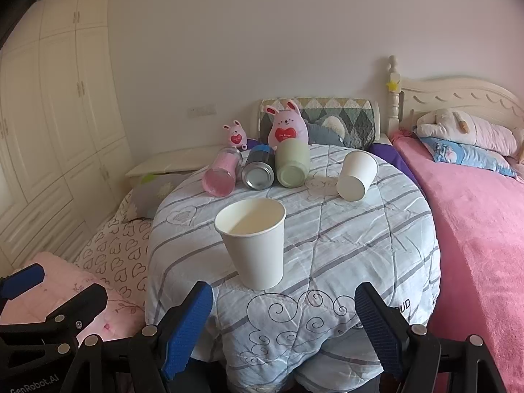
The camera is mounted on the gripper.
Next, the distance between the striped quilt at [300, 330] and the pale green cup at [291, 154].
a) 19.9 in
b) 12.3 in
b)
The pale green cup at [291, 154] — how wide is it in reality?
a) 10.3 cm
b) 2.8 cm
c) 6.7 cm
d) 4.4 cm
c)
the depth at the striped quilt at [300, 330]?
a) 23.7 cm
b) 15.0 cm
a)
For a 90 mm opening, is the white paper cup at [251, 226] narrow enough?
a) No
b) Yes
b)
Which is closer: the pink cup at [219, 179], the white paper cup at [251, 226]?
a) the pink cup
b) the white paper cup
b)
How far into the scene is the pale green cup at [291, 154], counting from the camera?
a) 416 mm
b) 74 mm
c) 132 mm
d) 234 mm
a)
